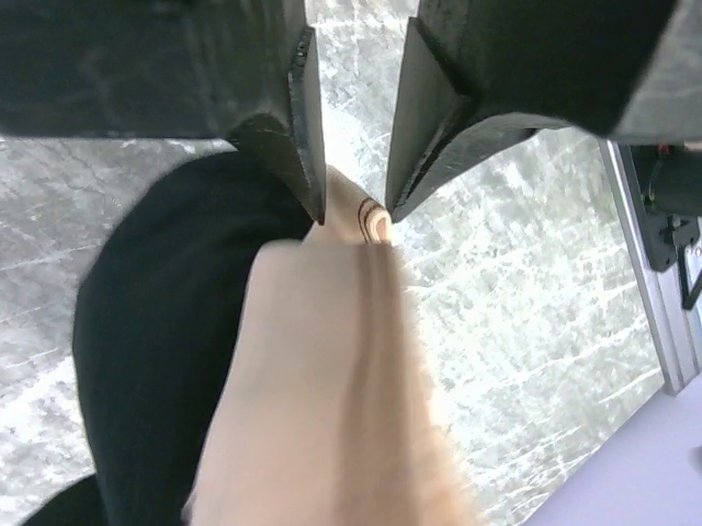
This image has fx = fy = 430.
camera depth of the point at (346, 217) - 148 mm.
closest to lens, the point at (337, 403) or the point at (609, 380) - The point at (337, 403).
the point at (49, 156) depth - 243 mm.
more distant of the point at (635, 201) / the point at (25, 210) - The point at (635, 201).
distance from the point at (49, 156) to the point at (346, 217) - 198 mm.
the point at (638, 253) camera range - 454 mm.
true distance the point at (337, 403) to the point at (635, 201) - 447 mm.
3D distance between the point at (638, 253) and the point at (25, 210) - 540 mm.
